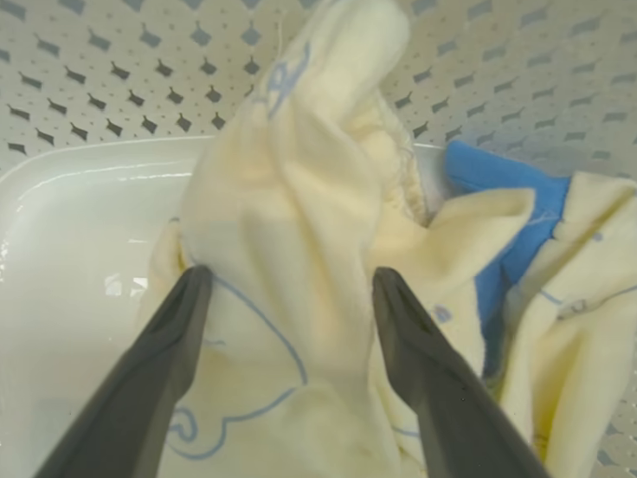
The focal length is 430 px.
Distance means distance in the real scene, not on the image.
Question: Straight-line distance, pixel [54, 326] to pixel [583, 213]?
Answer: Around 17.6 cm

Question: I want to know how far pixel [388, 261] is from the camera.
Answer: Around 11.9 cm

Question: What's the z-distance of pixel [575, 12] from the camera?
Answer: Around 8.4 cm

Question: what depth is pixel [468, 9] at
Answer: Around 8.7 cm

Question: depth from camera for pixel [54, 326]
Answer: Around 14.8 cm

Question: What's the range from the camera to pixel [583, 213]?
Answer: Around 12.5 cm

